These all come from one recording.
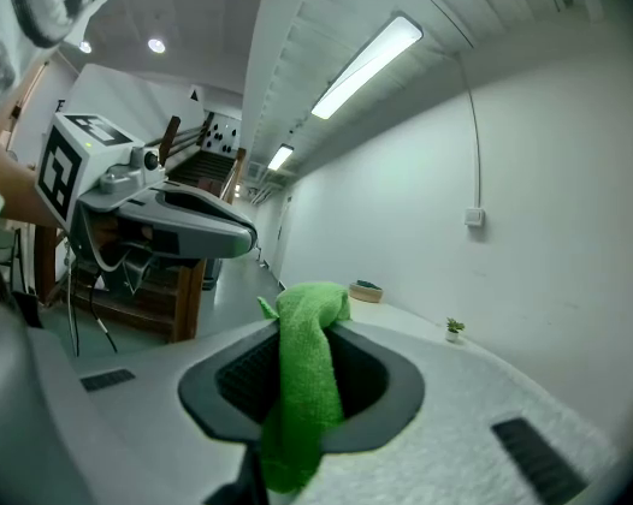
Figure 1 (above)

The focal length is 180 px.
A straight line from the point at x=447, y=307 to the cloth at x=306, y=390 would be 1.07 m long.
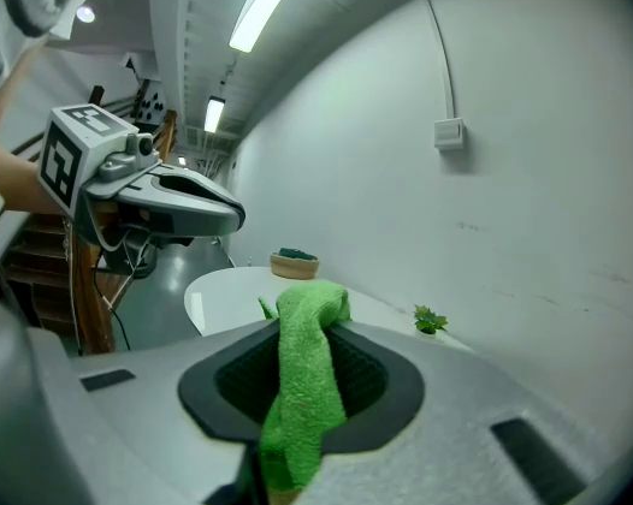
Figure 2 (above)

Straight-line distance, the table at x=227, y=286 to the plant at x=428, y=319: 0.60 m.
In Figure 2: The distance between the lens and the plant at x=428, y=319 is 0.41 m.
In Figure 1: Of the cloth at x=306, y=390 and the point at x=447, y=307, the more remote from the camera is the point at x=447, y=307.
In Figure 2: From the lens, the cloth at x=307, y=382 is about 0.07 m away.
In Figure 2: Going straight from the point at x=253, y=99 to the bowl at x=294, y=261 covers 2.69 m.
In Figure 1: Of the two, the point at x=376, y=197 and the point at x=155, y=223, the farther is the point at x=376, y=197.
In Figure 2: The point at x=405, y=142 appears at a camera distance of 0.56 m.
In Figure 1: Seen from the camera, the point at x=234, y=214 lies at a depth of 0.15 m.
